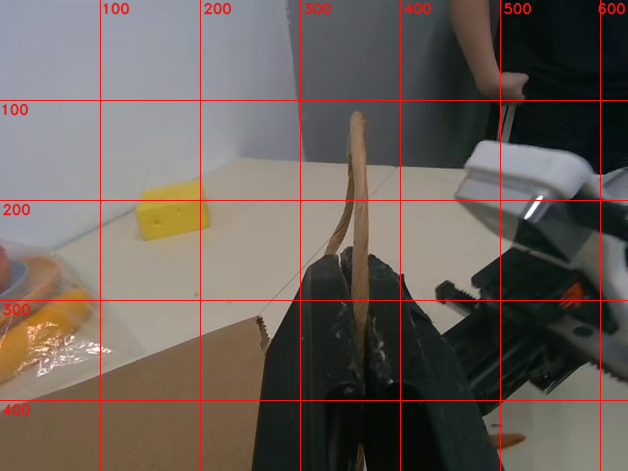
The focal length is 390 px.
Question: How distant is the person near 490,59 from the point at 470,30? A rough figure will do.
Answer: 8 cm

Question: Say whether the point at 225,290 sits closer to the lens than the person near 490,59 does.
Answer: yes

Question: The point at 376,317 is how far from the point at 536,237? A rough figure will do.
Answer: 9 cm

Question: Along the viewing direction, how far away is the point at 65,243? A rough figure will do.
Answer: 60 cm

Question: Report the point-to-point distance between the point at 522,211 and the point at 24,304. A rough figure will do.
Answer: 42 cm

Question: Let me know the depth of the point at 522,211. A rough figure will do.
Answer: 12 cm

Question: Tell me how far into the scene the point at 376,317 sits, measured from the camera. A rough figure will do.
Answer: 7 cm

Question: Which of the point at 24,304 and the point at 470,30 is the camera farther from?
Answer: the point at 470,30

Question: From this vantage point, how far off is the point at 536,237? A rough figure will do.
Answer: 13 cm

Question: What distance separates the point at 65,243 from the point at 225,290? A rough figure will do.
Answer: 34 cm

